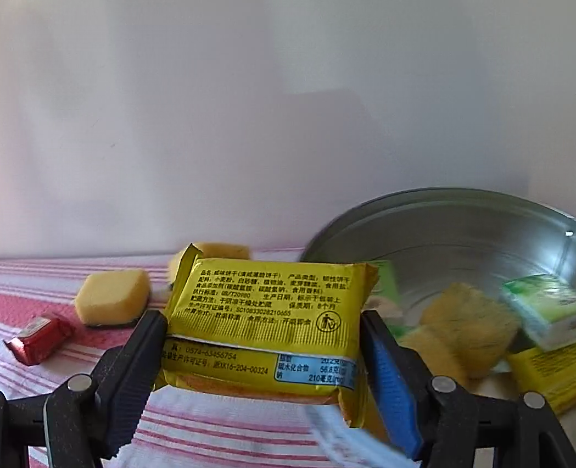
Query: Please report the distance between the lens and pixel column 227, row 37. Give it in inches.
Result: 10.1 inches
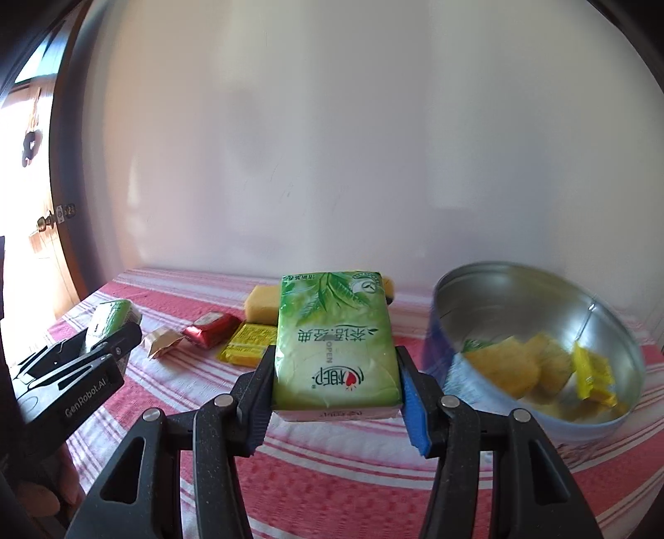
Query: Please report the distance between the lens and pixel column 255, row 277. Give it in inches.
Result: 16.8 inches
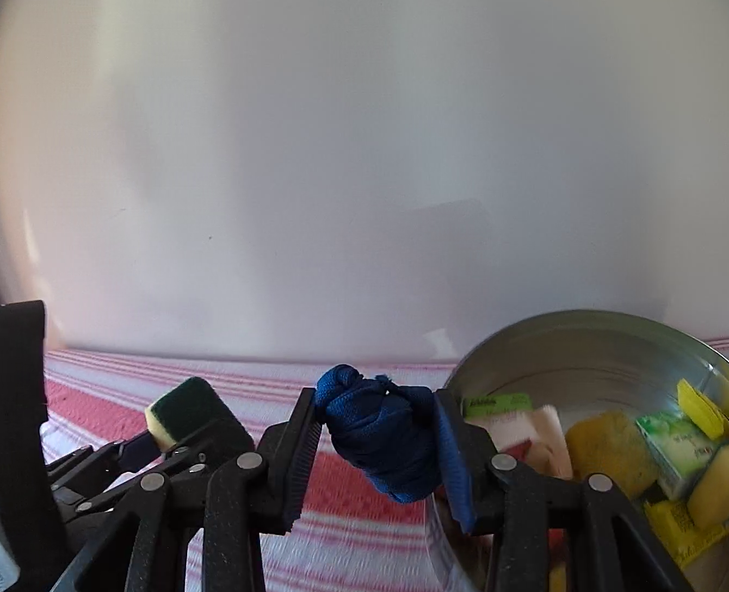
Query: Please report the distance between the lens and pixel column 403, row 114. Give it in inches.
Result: 11.3 inches
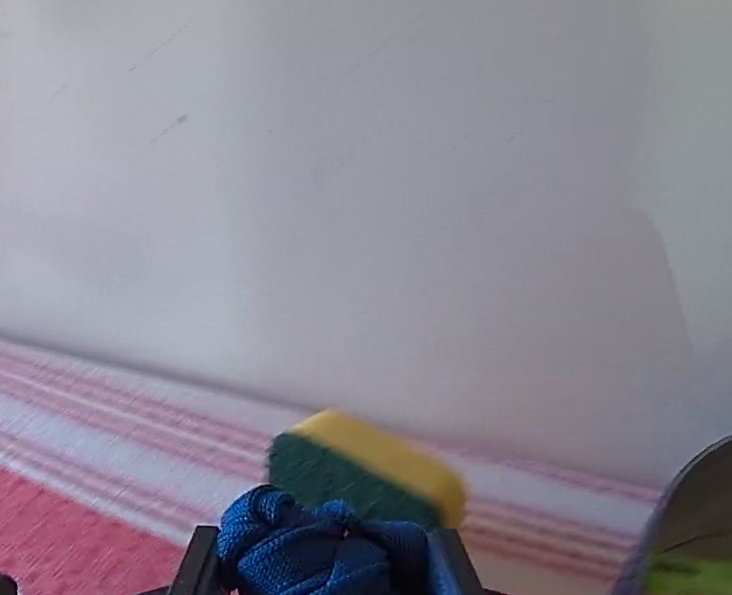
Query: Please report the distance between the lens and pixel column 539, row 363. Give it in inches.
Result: 11.6 inches
